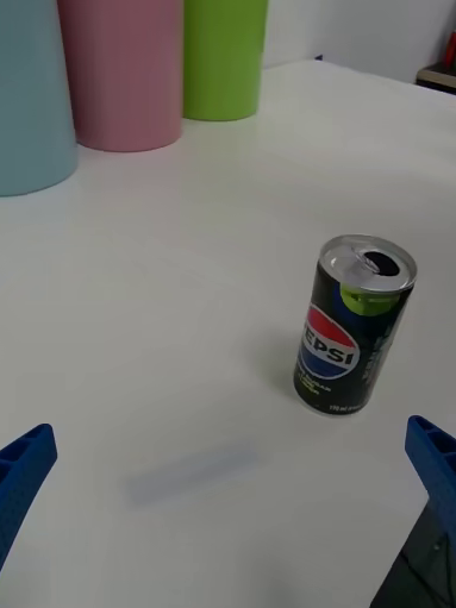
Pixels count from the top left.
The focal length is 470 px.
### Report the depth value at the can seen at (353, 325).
24.5 centimeters

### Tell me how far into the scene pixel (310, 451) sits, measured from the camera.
27.5 centimeters

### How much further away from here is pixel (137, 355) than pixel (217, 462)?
5.9 centimeters

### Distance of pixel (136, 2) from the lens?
48.0 centimeters

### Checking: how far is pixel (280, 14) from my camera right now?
86.6 centimeters

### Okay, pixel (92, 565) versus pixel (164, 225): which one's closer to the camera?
pixel (92, 565)

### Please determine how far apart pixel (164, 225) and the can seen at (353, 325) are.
26.1 centimeters

